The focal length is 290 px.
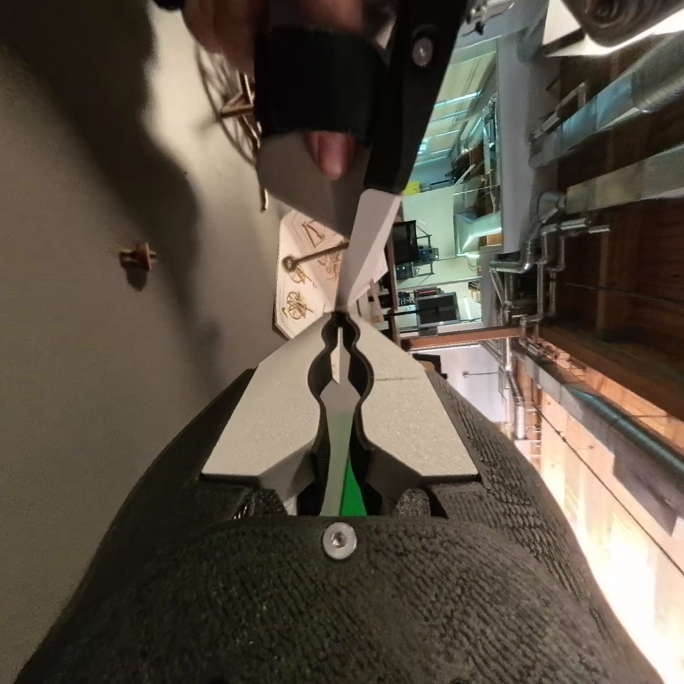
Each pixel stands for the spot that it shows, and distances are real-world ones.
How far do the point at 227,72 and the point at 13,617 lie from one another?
0.234 meters

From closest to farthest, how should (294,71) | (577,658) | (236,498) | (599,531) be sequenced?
(577,658), (236,498), (294,71), (599,531)

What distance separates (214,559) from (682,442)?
13.957 feet

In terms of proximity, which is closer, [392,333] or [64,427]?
[64,427]

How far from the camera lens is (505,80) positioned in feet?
13.176

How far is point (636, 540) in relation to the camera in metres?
3.686

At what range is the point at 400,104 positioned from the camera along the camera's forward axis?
0.089 metres

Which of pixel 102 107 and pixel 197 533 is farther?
pixel 102 107

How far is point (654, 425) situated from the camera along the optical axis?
3044mm

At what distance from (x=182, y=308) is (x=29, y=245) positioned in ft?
0.152

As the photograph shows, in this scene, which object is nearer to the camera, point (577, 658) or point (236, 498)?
point (577, 658)

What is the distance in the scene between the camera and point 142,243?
89 millimetres

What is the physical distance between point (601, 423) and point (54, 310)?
4039mm

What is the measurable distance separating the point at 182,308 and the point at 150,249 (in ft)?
0.074

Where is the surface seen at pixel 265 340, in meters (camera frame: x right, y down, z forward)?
(-0.046, -0.001, 0.173)

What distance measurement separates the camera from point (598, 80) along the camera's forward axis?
129.37 inches

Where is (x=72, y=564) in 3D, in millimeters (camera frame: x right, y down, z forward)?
(-64, 53, 68)

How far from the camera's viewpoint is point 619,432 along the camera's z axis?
8.899 feet

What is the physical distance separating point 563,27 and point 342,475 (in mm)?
922

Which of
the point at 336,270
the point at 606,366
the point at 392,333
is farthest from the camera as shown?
the point at 606,366

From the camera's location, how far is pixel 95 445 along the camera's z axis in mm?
76

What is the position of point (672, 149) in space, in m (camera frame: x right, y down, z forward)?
(2.466, -1.435, 2.144)

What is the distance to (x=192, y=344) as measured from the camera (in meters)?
0.114
